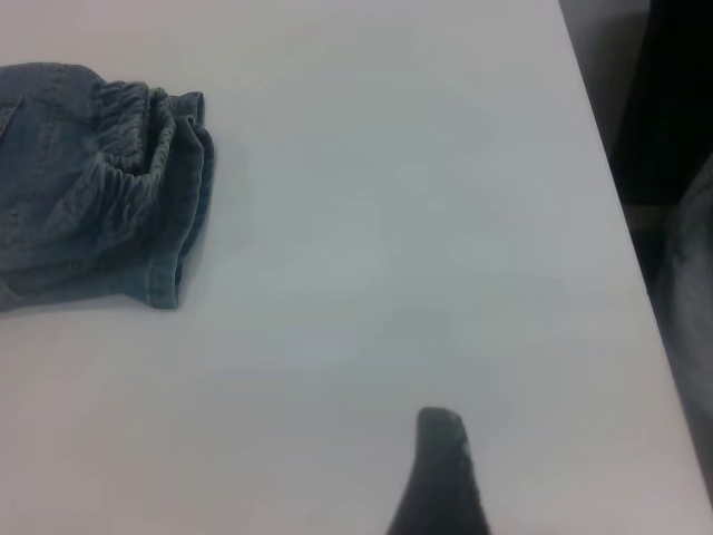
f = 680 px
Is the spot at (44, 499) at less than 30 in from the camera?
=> Yes
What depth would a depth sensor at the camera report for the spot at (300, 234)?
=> Roughly 19.9 in
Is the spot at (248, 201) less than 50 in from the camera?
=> Yes
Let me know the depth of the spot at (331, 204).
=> Roughly 20.4 in
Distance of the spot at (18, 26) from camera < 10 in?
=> No
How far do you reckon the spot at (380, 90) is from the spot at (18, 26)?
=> Roughly 14.5 in
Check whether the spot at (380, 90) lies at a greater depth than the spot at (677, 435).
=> Yes
